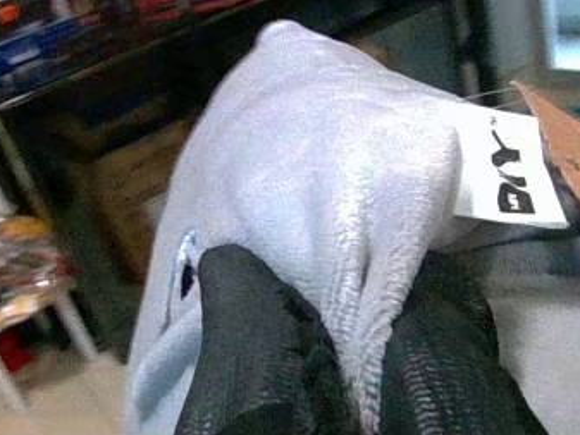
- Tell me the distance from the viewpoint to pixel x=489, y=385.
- 0.063 metres
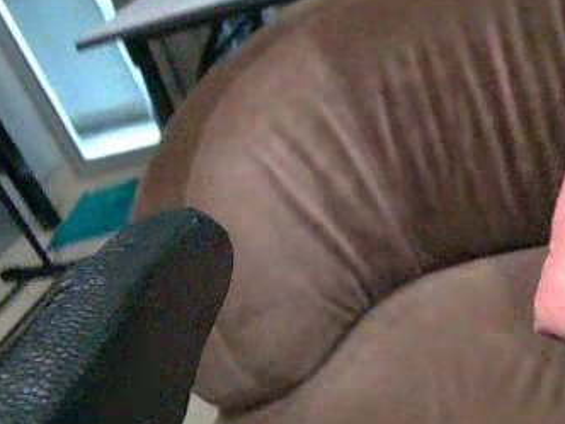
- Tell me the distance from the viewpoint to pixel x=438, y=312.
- 0.790 metres
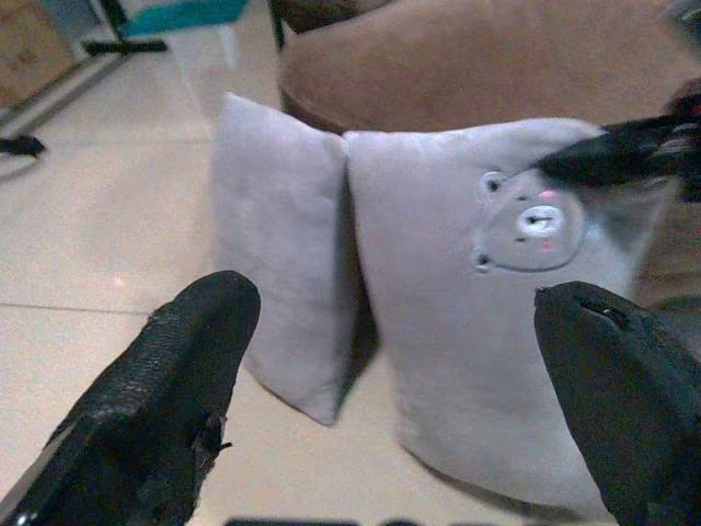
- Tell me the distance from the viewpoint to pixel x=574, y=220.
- 0.305 metres
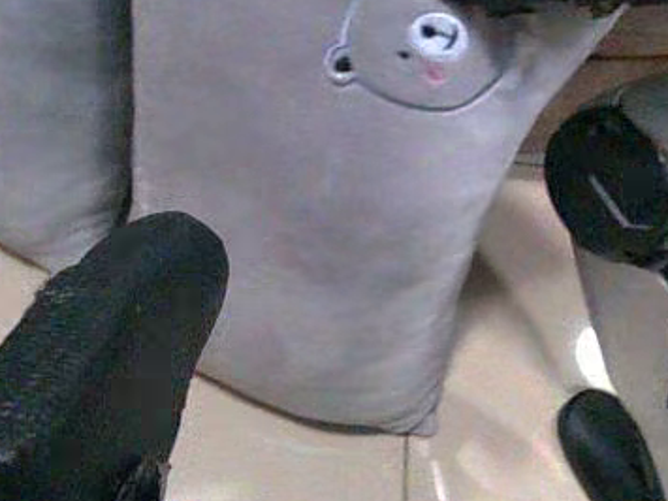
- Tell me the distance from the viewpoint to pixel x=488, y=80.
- 0.361 metres
